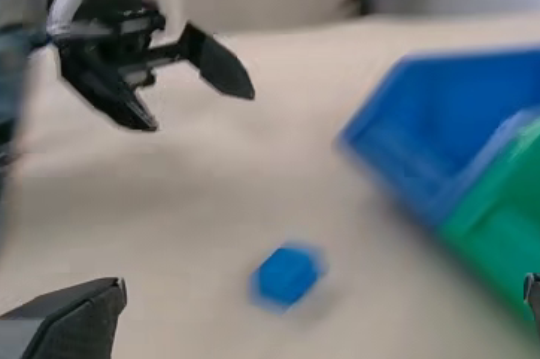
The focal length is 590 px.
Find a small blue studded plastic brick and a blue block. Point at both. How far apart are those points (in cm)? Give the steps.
Small blue studded plastic brick: pixel (290, 271), depth ≈ 27.7 cm
Blue block: pixel (443, 113), depth ≈ 37.9 cm
Offset in the image plane ≈ 13.7 cm
Depth offset = 37.9 - 27.7 = 10.2 cm
Total distance = sqrt(offset in the image plane^2 + depth offset^2) = sqrt(13.7^2 + 10.2^2) = 17.1 cm
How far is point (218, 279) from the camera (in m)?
0.300
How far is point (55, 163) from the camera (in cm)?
41.8
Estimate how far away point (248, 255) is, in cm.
31.8
